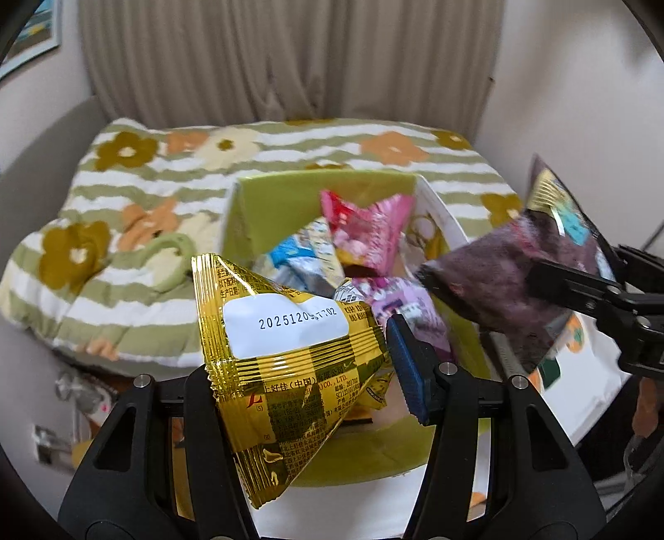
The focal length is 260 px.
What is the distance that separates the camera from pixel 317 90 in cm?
105.9

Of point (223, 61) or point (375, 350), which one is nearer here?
point (375, 350)

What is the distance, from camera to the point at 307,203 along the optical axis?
0.330m

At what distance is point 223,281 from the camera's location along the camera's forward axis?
0.252 feet

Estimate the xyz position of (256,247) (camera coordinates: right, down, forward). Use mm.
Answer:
(-104, -11, 342)

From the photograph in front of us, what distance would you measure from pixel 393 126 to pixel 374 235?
3.288 feet

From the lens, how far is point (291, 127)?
1.018m

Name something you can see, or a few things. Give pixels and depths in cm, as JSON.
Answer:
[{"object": "purple bag", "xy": [511, 283], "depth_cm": 11.4}, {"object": "gold foil snack bag", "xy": [286, 366], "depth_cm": 7.1}, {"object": "green box", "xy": [291, 200], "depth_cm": 32.0}]

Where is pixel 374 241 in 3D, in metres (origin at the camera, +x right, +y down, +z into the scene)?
(0.052, -0.017, 0.307)

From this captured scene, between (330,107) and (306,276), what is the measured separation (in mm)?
1203

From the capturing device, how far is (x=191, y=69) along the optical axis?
0.862 meters

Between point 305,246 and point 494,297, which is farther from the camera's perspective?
point 305,246

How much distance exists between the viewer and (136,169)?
2.321 ft

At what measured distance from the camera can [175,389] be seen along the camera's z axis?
6.5 cm

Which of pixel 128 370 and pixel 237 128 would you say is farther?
pixel 237 128

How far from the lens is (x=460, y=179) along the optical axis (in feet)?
2.872

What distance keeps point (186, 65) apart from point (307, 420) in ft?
4.679

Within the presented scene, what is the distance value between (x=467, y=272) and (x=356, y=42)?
1230 mm
